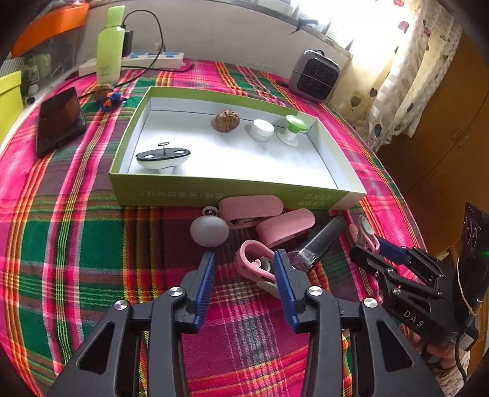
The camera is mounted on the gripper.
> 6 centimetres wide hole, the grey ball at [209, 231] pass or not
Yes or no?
Yes
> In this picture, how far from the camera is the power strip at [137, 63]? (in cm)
25.5
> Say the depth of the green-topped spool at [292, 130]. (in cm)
22.5
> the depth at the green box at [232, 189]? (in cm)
13.2
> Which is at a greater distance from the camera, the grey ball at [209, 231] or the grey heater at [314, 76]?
grey heater
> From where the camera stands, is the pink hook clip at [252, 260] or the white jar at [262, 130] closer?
pink hook clip
